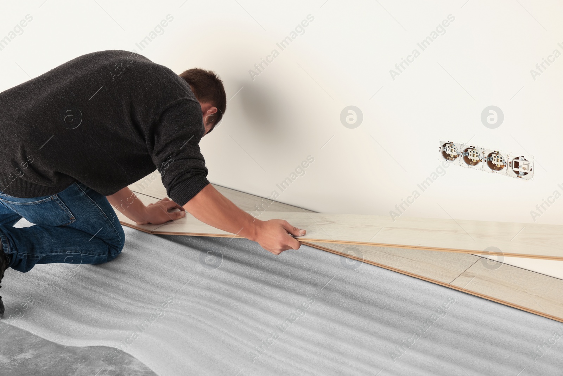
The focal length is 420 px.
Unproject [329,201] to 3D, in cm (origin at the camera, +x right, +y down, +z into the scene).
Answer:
(26, 7, 224)

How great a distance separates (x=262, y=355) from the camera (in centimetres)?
150

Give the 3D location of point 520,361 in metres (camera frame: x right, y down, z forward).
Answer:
(0.81, 0.59, 1.44)

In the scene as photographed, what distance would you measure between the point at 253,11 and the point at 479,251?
143cm

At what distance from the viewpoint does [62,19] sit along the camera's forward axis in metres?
2.77

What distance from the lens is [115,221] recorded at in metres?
2.01

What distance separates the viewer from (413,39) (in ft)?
5.32

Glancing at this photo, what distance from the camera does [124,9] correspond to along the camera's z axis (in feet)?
8.11

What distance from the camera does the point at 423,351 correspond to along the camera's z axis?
149 cm

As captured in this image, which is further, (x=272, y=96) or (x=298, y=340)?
(x=272, y=96)

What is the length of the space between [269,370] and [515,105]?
1.28m

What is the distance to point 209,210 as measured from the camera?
1.51 m

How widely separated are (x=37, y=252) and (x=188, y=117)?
0.97 m

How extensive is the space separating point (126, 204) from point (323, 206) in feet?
3.34

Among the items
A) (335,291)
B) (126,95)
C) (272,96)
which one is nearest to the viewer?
(126,95)

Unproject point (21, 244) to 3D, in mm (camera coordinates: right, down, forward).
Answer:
(-1104, 237, 1799)

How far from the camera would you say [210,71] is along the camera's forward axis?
2002 mm

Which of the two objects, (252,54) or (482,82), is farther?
(252,54)

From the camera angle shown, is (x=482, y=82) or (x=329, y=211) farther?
(x=329, y=211)

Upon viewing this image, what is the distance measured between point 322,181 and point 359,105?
0.49 meters

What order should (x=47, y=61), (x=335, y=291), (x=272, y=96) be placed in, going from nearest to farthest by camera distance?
(x=335, y=291) < (x=272, y=96) < (x=47, y=61)

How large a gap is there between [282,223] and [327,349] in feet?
1.64

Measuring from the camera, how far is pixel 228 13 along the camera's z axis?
2.09 meters
